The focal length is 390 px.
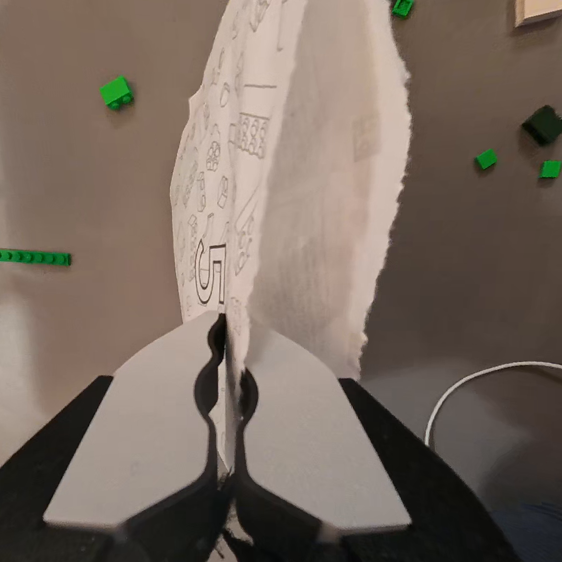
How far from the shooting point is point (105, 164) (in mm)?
244

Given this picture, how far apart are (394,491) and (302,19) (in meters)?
0.10

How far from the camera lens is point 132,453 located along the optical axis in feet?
0.22

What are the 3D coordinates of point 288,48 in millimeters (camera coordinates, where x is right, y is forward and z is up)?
(0, 101, 52)

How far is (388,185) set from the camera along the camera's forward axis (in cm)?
11.8

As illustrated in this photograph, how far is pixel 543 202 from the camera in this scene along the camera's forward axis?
0.799ft

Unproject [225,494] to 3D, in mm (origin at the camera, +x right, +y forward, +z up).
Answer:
(-32, 204, -125)

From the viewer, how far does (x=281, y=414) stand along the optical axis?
0.08 metres

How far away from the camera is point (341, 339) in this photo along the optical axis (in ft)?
0.44

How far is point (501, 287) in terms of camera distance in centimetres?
24.6

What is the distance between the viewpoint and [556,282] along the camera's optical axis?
0.25m

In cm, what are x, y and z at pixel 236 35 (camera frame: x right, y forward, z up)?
(-1.6, 13.8, 7.6)

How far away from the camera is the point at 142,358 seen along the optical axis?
95mm
